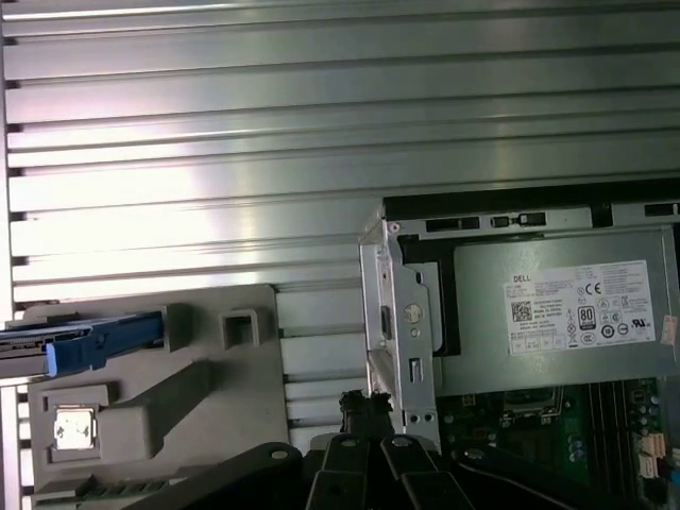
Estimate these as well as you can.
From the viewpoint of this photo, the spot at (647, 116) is 382 mm away.
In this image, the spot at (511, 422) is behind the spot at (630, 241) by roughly 131 mm.
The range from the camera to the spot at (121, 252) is 368 mm.
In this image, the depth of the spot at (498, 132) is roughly 378 mm.
